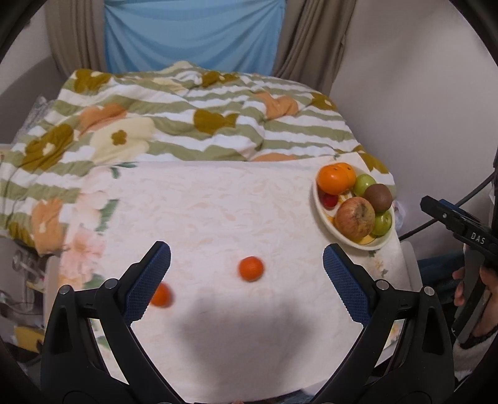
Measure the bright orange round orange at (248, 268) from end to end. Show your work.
Real size: about 3.3 cm
Endpoints: (238, 268), (264, 268)
Size in the image = 264 - 238 = 26 px
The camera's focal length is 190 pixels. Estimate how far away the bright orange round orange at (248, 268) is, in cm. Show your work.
Depth = focal length * real size / size in the image = 190 * 3.3 / 26 = 24.1 cm
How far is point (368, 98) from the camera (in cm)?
85.5
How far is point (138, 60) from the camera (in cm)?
103.0
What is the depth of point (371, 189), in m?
0.29
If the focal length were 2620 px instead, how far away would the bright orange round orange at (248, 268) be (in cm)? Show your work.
Depth = focal length * real size / size in the image = 2620 * 3.3 / 26 = 332.5 cm
